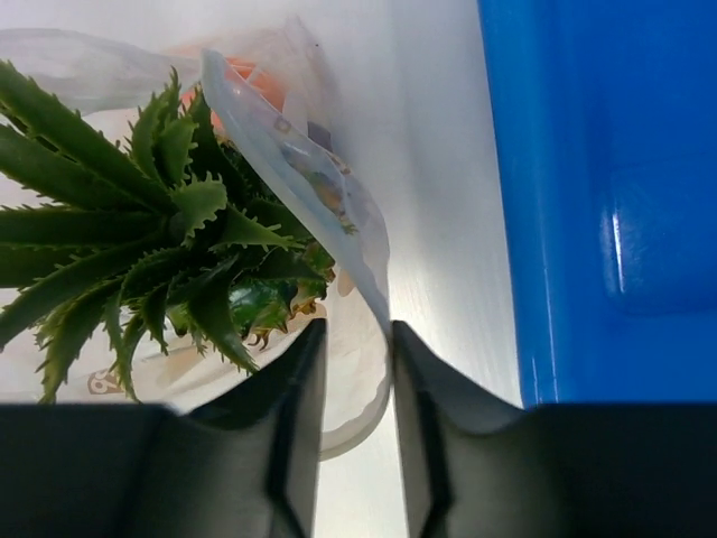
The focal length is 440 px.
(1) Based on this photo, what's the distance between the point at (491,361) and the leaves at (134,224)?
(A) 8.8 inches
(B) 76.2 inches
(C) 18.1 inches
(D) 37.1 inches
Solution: A
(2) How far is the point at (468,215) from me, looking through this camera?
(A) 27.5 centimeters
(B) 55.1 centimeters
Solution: A
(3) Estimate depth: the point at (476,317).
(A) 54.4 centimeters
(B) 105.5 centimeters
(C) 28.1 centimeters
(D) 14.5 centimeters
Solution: C
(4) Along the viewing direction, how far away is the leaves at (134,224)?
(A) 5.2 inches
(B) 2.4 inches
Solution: A
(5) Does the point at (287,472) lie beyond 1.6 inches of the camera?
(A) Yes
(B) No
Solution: A
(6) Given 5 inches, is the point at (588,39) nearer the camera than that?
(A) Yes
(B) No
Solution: B
